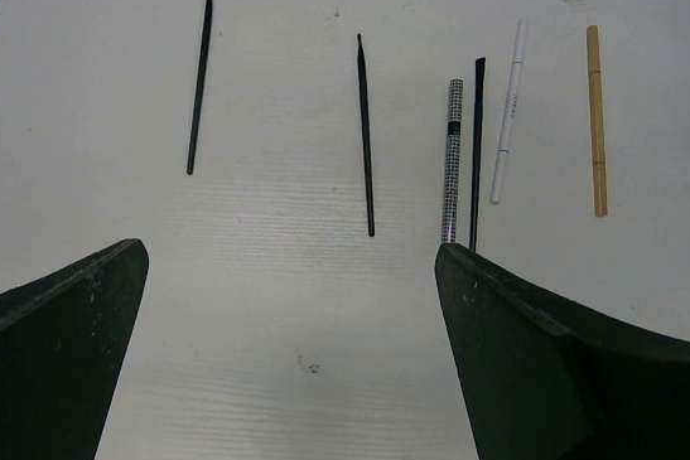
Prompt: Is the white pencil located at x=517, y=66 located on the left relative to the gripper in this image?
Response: Nope.

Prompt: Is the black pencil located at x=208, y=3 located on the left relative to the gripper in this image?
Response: Yep.

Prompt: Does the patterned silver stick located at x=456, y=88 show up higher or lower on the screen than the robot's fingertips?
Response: Higher.

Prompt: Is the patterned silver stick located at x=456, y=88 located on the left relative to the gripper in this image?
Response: Nope.

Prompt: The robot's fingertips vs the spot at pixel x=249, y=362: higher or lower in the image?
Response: Higher.

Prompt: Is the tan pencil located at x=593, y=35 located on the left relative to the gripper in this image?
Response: Nope.

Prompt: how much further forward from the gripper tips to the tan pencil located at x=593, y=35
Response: Roughly 26.1 cm.

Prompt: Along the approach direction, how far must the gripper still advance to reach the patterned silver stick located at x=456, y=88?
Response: Roughly 22.0 cm.

